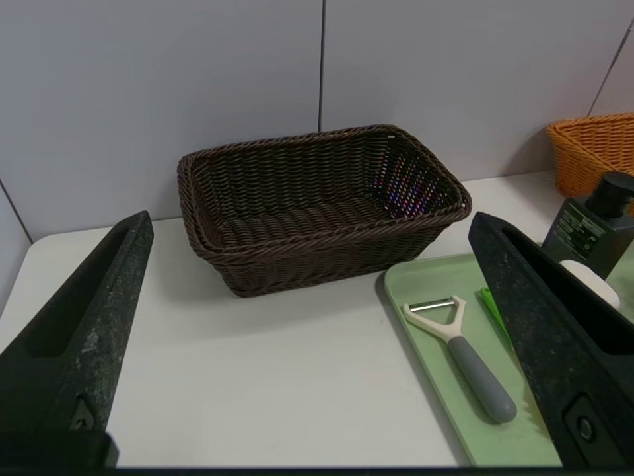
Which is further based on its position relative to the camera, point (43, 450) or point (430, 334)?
point (430, 334)

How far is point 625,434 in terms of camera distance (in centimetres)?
7.1

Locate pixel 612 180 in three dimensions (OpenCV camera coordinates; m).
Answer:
(0.274, -0.053, 0.425)

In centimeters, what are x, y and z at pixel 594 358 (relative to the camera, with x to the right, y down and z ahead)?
(4.7, 2.1, 7.8)

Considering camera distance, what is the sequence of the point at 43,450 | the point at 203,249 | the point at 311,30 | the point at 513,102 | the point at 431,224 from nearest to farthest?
the point at 43,450 → the point at 203,249 → the point at 431,224 → the point at 311,30 → the point at 513,102

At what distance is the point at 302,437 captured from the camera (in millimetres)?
361

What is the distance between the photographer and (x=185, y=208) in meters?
0.426

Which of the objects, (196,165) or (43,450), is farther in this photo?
(196,165)

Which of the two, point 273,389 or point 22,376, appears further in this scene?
point 273,389

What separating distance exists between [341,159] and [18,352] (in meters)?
0.535

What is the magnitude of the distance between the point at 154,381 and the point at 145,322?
0.074 metres

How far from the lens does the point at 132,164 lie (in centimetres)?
52.1

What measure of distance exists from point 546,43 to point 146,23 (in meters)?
0.487

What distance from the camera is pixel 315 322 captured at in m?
0.453

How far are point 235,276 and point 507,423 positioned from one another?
27.7 centimetres

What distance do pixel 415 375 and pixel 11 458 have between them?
396 mm

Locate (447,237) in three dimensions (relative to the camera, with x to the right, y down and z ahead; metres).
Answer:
(0.166, -0.001, 0.568)

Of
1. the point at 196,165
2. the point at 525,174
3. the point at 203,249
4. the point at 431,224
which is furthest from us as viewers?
the point at 525,174

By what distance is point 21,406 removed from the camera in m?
0.059

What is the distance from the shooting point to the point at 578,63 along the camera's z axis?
0.595 metres

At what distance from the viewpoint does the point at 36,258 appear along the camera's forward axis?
51.3cm

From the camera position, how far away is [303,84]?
0.517m

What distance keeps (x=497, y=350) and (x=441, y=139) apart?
308 mm
